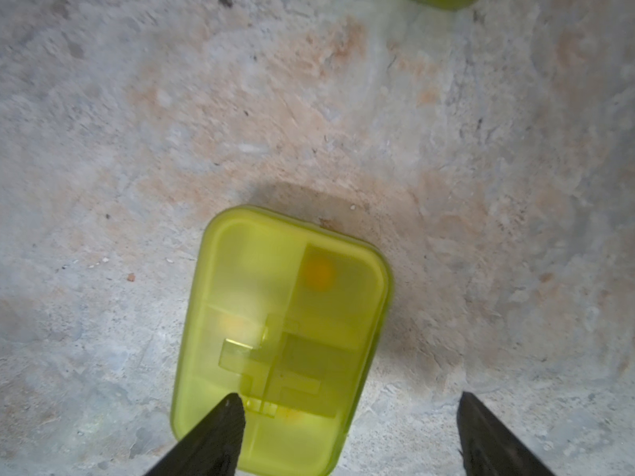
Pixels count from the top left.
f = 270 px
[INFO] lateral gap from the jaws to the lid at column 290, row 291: 0.021 m to the left.
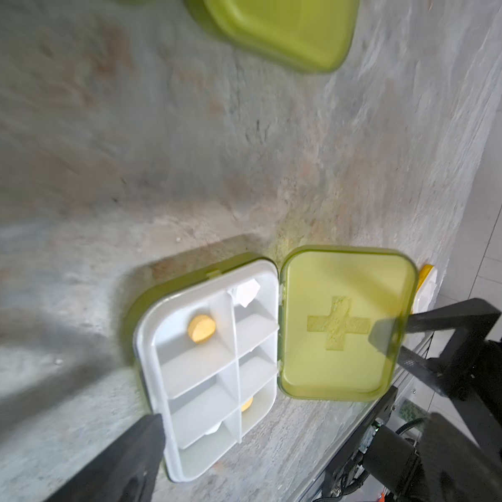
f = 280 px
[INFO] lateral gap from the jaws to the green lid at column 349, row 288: 0.032 m to the right.
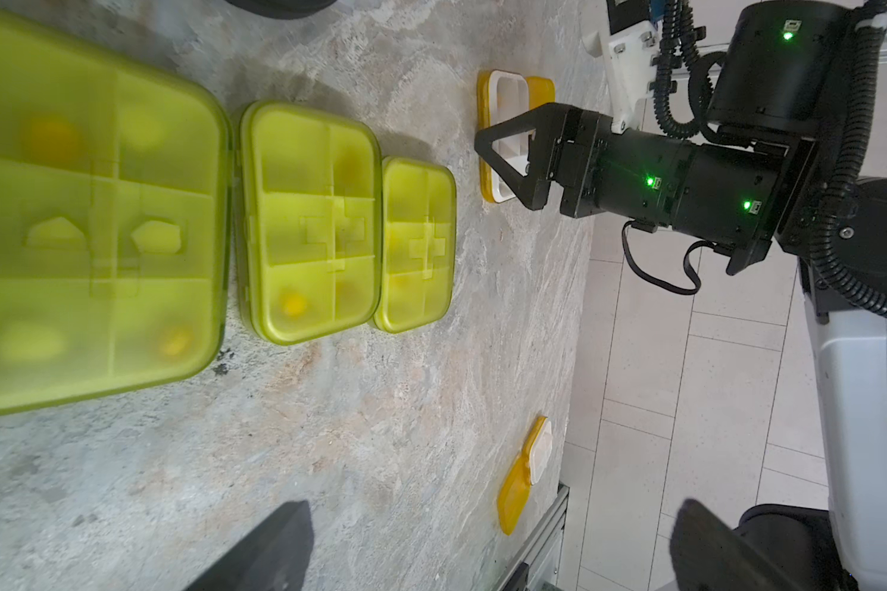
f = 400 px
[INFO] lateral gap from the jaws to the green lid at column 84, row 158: 0.113 m to the left.
